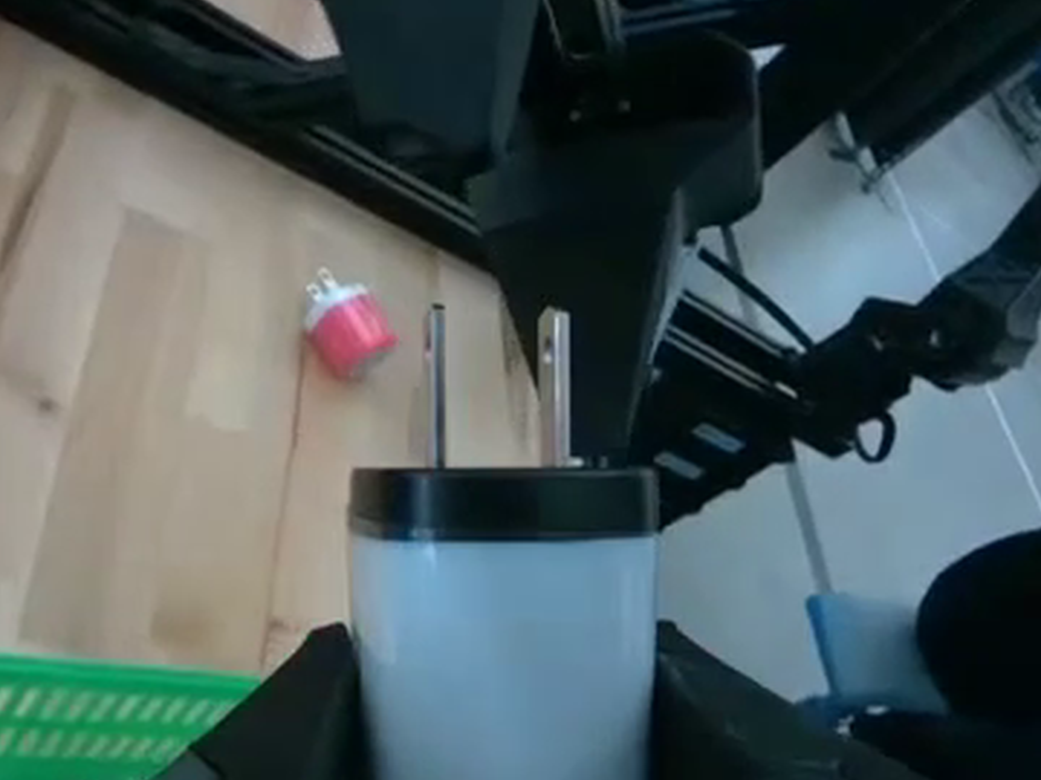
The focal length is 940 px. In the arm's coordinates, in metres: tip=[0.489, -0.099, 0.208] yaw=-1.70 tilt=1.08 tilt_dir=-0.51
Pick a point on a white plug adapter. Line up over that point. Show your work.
White plug adapter: pixel (504, 657)
Going straight down, the gripper lands at: (494, 663)
Error right in the picture ≈ -0.016 m
Error up in the picture ≈ -0.011 m
Picture right, in the arm's axes = (cos(yaw), sin(yaw)) = (cos(-1.70), sin(-1.70)) = (-0.129, -0.992)
Picture up, in the arm's axes = (-sin(yaw), cos(yaw)) = (0.992, -0.129)
Move = error right × picture right + error up × picture up = -0.016 × (-0.129, -0.992) + (-0.011) × (0.992, -0.129) = (-0.009, 0.017) m
Goal = tip + move = (0.489, -0.099) + (-0.009, 0.017) = (0.480, -0.082) m
Distance to move = √((-0.009)² + 0.017²) = 0.019 m
Lined up already (within 0.02 m)? 0.019 < 0.02, so yes
